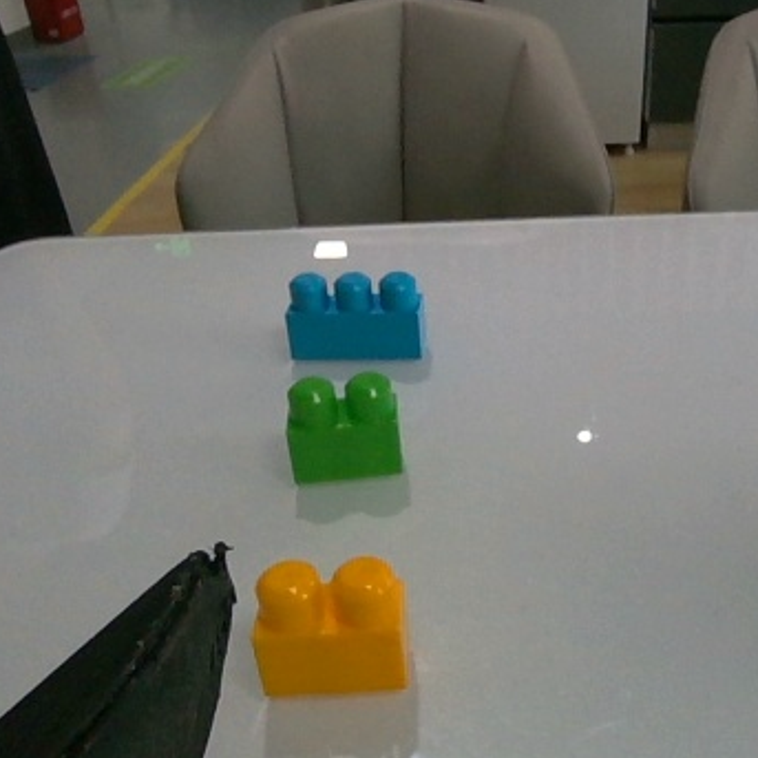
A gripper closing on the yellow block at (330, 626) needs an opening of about 6.4 cm.
